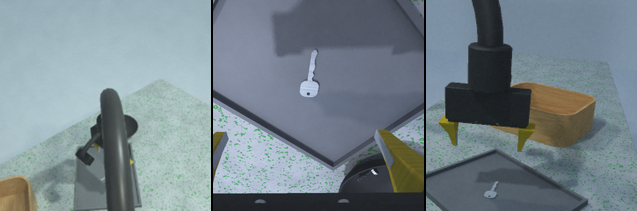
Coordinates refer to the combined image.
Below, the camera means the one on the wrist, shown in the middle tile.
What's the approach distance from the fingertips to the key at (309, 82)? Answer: 8.3 centimetres
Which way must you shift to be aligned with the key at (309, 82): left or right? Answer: right
